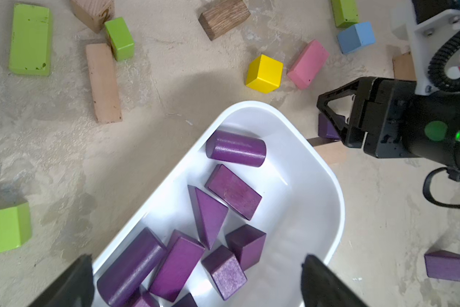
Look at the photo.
Is the cylinder at pixel column 231, row 147 positioned less than 35 cm from the arm's fingertips?
=> yes
